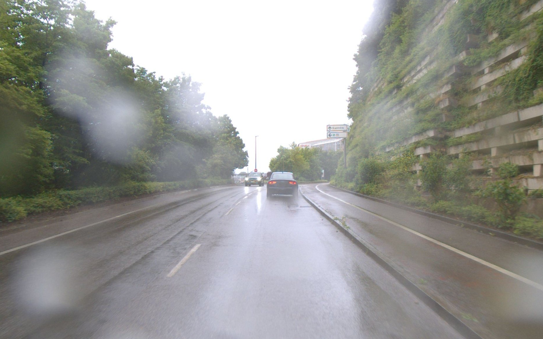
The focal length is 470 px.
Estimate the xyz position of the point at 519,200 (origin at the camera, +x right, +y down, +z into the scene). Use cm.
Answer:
(502, 59, 947)

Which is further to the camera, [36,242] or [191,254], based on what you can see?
[36,242]

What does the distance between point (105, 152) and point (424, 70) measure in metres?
16.2

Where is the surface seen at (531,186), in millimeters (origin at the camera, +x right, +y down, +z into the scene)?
(6398, 408, 11535)

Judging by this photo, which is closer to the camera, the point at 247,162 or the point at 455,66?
the point at 455,66

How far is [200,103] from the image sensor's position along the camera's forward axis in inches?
1550

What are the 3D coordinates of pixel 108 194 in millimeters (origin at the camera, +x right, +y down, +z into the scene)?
(-6353, 931, 18599)

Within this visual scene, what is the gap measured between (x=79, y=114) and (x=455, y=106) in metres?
15.2

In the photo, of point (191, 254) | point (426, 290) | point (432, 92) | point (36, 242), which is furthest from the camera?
point (432, 92)

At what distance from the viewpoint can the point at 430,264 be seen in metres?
6.98

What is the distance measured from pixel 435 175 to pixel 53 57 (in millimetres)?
15006

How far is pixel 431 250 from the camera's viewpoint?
8.17 metres

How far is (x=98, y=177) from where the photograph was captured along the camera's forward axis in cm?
2150

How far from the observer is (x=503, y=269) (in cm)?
656

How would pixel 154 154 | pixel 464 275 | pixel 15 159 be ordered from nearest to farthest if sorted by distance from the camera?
pixel 464 275, pixel 15 159, pixel 154 154

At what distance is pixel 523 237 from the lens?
332 inches

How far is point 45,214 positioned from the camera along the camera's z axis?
13.4 meters

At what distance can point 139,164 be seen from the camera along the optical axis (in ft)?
91.0

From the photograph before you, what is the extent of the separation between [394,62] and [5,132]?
76.1 feet

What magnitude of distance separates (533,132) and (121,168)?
1820cm

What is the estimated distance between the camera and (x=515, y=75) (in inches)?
530

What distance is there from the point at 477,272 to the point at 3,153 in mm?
11547
